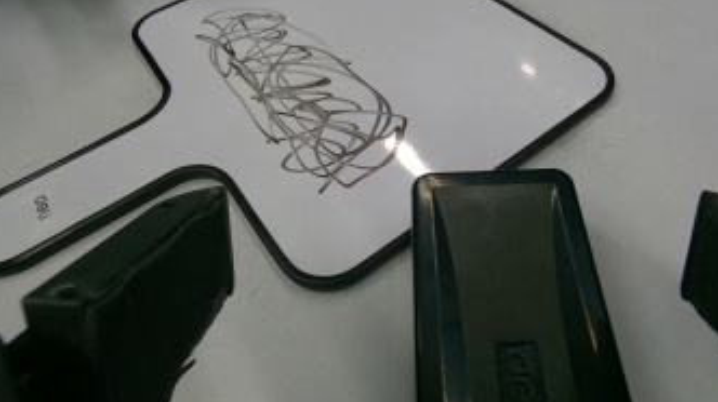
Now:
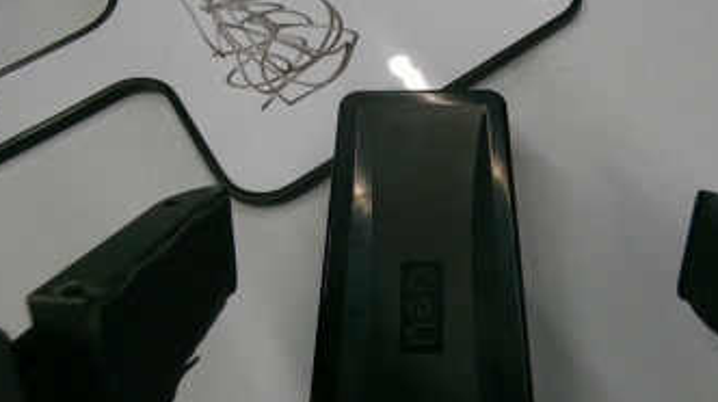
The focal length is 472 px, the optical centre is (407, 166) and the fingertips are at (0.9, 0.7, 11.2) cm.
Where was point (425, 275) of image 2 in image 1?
[521, 355]
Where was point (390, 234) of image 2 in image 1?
[479, 313]
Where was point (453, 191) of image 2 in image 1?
[535, 268]
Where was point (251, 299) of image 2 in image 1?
[322, 384]
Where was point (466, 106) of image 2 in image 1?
[535, 185]
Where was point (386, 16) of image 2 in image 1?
[428, 101]
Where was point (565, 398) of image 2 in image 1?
out of view
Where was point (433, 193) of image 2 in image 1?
[516, 271]
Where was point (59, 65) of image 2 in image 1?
[115, 155]
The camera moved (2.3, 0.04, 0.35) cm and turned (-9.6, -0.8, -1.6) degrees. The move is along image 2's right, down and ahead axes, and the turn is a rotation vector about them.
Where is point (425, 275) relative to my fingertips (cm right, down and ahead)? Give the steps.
In image 1: (521, 355)
Lens distortion: small
Without the rotation = (521, 355) rotated by (9.6, 0.8, 1.6) degrees = (518, 272)
Shift in x = 518 − 425 = 93 px
Pixels from centre = 518 − 407 = 111 px
Depth = (focal length × move right − pixels from centre × move ahead) ÷ shift = (472 × 2.3 − 111 × 0.35) ÷ 93 = (1085.6 − 38.85) ÷ 93 = 1046.75 ÷ 93 = 11.3 cm
Right of the camera = (x − centre x) × depth ÷ focal length = (425 − 407) × 11.3 ÷ 472 = 0.4 cm
Down from the camera = (y − centre y) × depth ÷ focal length = (275 − 166) × 11.3 ÷ 472 = 2.6 cm
From the fingertips = (right, down, depth) − fingertips = (0.4, 2.6, 11.3) − (0.9, 0.7, 11.2) = (-0.5, 1.9, 0.1) cm
Between the fingers? no
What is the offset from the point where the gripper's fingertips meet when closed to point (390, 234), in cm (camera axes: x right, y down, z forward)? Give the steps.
In image 1: (479, 313)
Lens distortion: small
Without the rotation = (479, 313) rotated by (9.6, 0.8, 1.6) degrees = (480, 232)
Shift in x = 480 − 390 = 90 px
Pixels from centre = 480 − 407 = 73 px
Depth = (focal length × move right − pixels from centre × move ahead) ÷ shift = (472 × 2.3 − 73 × 0.35) ÷ 90 = (1085.6 − 25.55) ÷ 90 = 1060.05 ÷ 90 = 11.8 cm
Right of the camera = (x − centre x) × depth ÷ focal length = (390 − 407) × 11.8 ÷ 472 = -0.4 cm
Down from the camera = (y − centre y) × depth ÷ focal length = (234 − 166) × 11.8 ÷ 472 = 1.7 cm
From the fingertips = (right, down, depth) − fingertips = (-0.4, 1.7, 11.8) − (0.9, 0.7, 11.2) = (-1.3, 1.0, 0.6) cm
Between the fingers? maybe
